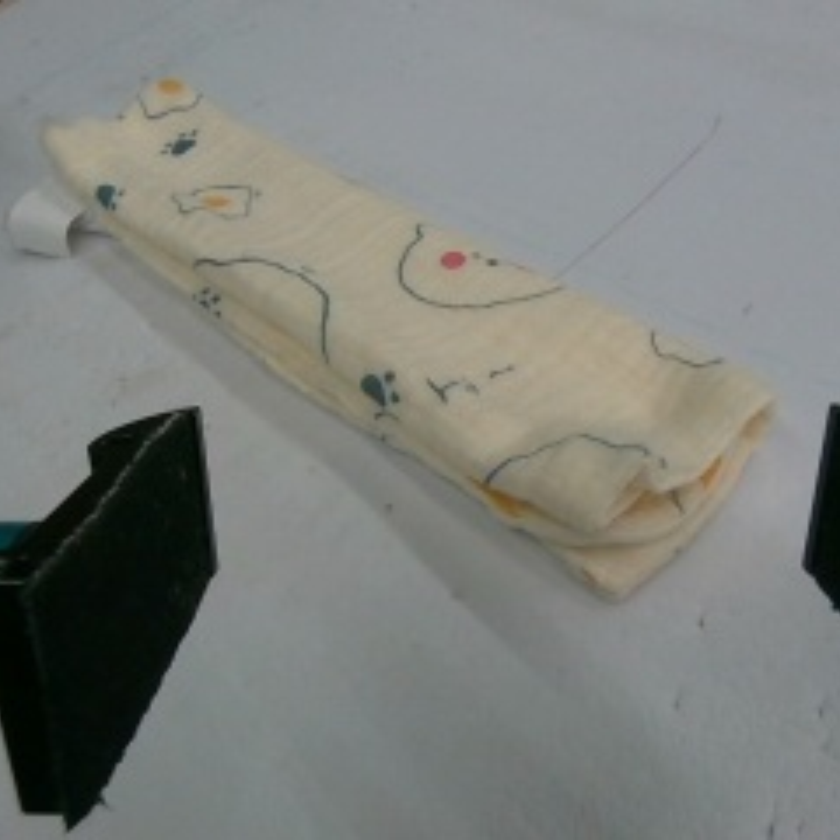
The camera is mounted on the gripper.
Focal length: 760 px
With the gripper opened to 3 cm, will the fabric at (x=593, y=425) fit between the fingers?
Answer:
No
